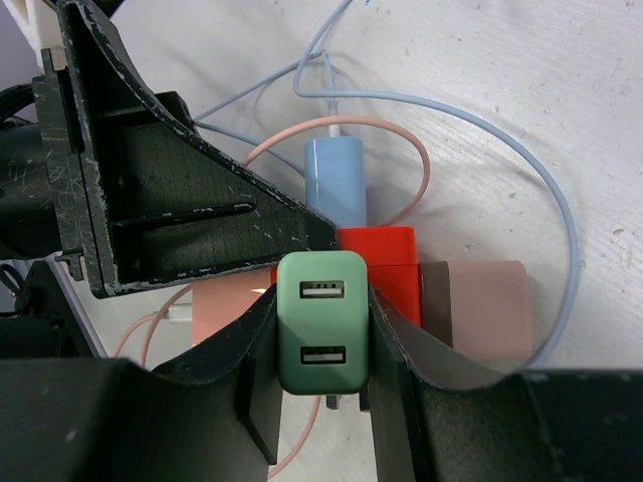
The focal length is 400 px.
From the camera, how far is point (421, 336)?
0.094m

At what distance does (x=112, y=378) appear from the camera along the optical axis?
0.037 m

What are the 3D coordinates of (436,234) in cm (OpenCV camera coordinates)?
(5.5, -0.7, 20.2)

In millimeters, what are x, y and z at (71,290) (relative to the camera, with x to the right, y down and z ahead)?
(-262, 44, 397)

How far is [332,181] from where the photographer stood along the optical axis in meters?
0.168

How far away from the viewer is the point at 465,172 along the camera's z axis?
0.197 m

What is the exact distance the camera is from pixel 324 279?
0.369 ft

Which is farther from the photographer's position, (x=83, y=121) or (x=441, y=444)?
(x=83, y=121)

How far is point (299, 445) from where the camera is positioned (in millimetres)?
234

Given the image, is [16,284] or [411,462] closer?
[411,462]

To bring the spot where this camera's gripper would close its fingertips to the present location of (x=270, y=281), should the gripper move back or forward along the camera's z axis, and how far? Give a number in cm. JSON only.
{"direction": "forward", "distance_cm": 2.0}

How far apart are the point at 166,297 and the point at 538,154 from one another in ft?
0.910

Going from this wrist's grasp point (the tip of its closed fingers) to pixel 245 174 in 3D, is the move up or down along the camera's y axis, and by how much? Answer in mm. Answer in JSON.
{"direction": "up", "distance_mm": 44}

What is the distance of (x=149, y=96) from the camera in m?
0.133

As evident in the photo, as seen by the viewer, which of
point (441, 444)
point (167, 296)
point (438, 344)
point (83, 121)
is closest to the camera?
point (441, 444)

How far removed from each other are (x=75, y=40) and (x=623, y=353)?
23.0 centimetres

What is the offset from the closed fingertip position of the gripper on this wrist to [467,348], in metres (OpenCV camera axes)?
(0.054, 0.021, 0.002)

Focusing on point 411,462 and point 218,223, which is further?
point 218,223

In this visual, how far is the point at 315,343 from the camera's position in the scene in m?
0.110

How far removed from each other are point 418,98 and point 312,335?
157mm

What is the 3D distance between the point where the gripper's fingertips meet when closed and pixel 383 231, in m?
0.033

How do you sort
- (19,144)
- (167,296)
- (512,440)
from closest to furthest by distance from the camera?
(512,440) < (19,144) < (167,296)

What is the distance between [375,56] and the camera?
0.231 meters

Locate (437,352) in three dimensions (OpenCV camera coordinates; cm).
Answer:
(2.3, 2.3, 8.4)

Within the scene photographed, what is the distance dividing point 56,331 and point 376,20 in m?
0.378

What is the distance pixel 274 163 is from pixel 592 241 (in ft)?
0.611

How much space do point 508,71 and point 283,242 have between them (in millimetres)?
140
